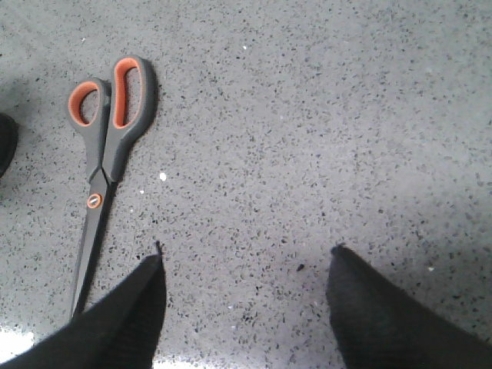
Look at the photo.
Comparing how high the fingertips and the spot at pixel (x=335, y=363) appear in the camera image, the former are higher.
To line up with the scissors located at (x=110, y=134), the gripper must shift left.
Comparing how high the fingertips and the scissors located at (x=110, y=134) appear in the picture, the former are lower.
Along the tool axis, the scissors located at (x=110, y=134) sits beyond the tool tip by 175 millimetres.
